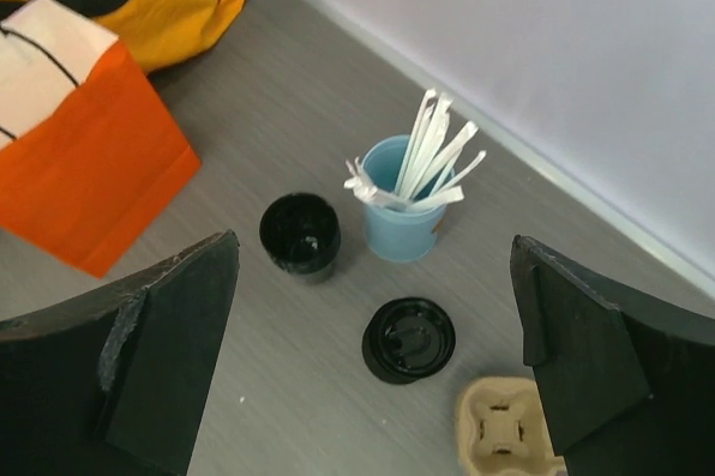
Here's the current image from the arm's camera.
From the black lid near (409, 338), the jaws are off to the left as seen in the photo.
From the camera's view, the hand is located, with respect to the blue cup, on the left.
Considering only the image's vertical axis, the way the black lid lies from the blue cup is down.
